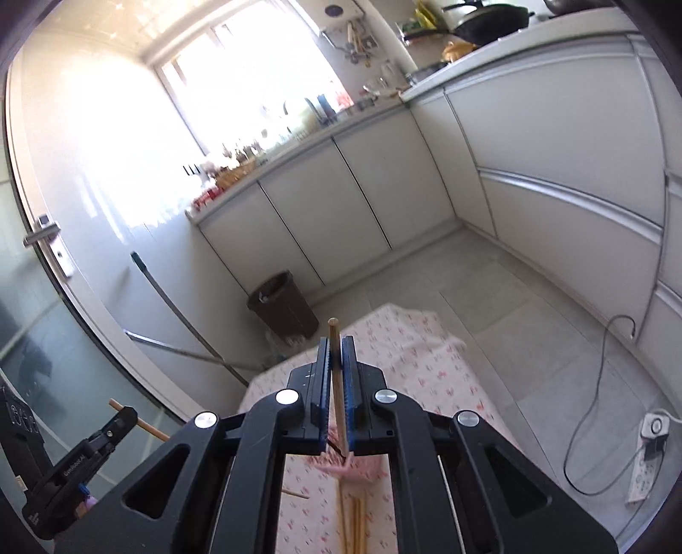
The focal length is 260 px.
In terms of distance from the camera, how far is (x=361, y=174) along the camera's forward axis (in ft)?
3.793

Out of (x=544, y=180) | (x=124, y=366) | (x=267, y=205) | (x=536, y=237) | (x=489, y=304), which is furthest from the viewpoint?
(x=267, y=205)

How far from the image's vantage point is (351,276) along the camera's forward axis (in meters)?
1.407

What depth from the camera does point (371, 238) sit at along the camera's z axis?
1.312 m

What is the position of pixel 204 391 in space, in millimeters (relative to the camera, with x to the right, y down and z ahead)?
(-455, 379, 772)

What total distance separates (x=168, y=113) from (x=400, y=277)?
1.909 meters

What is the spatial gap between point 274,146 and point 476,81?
4.594 feet

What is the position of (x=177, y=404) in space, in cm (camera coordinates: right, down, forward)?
(-40.5, 31.2, 52.6)

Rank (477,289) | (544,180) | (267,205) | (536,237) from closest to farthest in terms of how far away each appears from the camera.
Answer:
(544,180)
(536,237)
(477,289)
(267,205)

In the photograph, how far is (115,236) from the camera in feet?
2.178

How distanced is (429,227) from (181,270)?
121.1cm

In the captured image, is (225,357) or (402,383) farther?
(225,357)

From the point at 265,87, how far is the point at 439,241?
1.544 meters

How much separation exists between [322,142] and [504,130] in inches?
31.14

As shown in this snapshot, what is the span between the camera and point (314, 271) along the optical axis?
1.370 m

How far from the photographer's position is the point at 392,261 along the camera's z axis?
1384 millimetres

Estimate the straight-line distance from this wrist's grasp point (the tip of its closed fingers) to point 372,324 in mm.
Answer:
551

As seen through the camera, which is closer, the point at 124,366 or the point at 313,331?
the point at 124,366

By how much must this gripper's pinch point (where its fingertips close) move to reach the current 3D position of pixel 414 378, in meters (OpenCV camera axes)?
(0.151, 0.152, 0.346)

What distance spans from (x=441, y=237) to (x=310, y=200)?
2.357 ft

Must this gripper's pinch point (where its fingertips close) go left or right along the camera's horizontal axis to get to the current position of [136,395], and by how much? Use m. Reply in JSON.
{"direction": "left", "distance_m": 0.470}

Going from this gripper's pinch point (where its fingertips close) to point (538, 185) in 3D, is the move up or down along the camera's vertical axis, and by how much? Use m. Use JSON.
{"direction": "up", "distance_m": 0.297}

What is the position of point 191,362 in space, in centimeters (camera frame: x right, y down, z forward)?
(-50.4, 28.0, 78.6)

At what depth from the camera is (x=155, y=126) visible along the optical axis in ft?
3.601

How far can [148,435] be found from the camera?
402 millimetres

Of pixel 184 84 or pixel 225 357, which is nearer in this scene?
pixel 225 357

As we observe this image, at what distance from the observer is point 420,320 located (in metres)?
0.633
